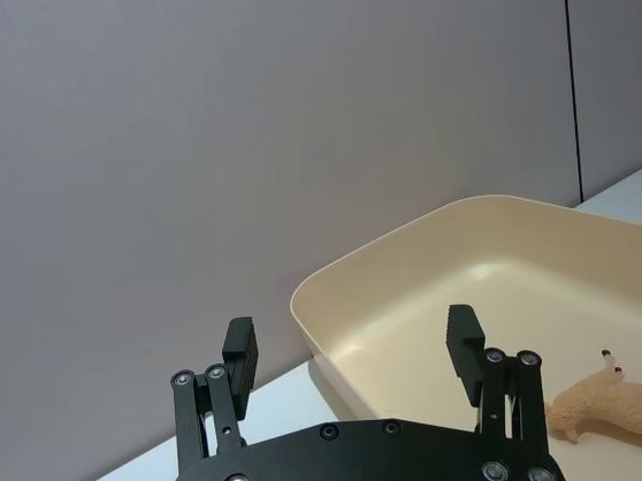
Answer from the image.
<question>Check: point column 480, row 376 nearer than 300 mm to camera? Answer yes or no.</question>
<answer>Yes</answer>
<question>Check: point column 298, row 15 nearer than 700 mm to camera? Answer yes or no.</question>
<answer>Yes</answer>
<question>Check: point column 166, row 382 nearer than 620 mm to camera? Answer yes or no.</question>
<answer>Yes</answer>
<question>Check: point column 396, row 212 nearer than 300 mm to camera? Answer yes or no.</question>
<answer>No</answer>
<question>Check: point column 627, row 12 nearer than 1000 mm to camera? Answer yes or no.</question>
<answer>Yes</answer>
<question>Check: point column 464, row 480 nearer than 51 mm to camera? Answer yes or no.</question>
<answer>No</answer>
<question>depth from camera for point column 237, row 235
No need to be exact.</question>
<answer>Roughly 373 mm</answer>
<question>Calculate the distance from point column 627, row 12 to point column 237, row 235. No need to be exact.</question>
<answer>Roughly 542 mm</answer>
